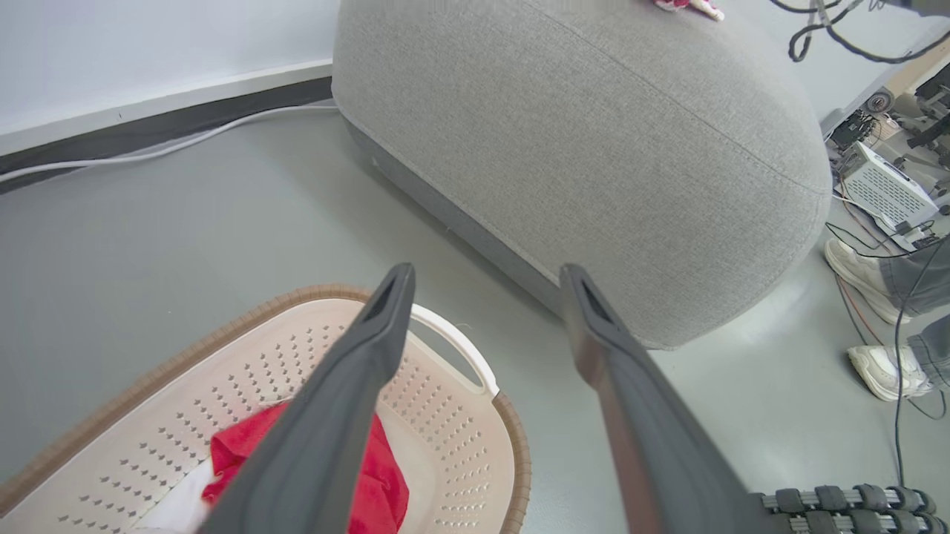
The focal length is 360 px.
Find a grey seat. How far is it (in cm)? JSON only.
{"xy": [594, 133], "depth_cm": 29.2}
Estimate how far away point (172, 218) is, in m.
0.375
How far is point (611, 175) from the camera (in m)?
0.296
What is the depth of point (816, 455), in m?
0.469
